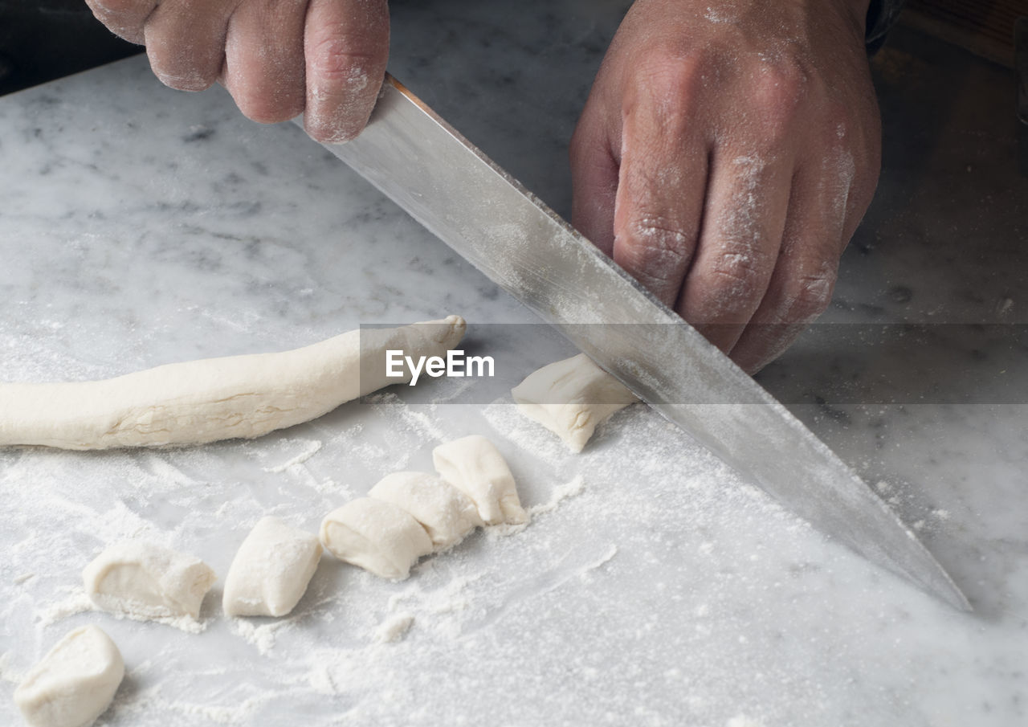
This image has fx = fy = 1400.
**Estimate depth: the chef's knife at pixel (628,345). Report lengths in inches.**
15.2 inches

